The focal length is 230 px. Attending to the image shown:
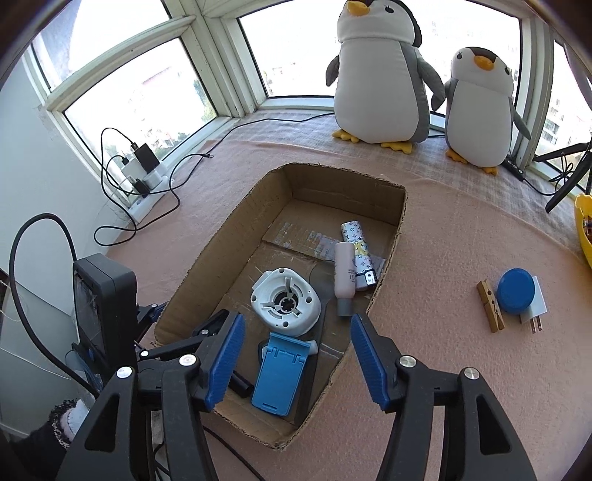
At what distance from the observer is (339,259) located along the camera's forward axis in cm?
21.7

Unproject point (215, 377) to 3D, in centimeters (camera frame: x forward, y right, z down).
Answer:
(7.2, -3.0, 4.4)

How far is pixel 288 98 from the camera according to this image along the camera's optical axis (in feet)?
1.717

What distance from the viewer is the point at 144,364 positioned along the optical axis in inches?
5.39

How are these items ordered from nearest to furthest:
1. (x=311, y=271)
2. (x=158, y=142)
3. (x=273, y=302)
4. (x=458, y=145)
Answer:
1. (x=273, y=302)
2. (x=311, y=271)
3. (x=458, y=145)
4. (x=158, y=142)

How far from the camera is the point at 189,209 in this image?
38.2 centimetres

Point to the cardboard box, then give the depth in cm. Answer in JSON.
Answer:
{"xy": [207, 259], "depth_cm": 23.2}

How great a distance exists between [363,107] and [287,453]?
0.471 meters

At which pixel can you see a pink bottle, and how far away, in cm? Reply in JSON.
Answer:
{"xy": [345, 273], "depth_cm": 21.0}

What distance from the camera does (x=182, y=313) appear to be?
8.58 inches

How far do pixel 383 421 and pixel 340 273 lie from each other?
148mm

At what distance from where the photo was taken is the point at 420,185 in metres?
0.282

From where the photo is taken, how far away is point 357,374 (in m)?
0.186

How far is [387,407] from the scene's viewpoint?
6.1cm

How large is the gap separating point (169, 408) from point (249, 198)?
0.239 metres

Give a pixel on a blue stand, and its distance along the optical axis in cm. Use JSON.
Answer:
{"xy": [279, 374], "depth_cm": 18.1}

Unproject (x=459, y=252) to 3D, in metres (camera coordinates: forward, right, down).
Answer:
(0.219, 0.190, -0.005)

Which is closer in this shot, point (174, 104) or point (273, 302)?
point (273, 302)

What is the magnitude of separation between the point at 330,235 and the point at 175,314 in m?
0.195

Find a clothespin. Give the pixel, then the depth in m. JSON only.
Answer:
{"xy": [490, 305], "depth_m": 0.169}

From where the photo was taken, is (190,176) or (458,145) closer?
(458,145)
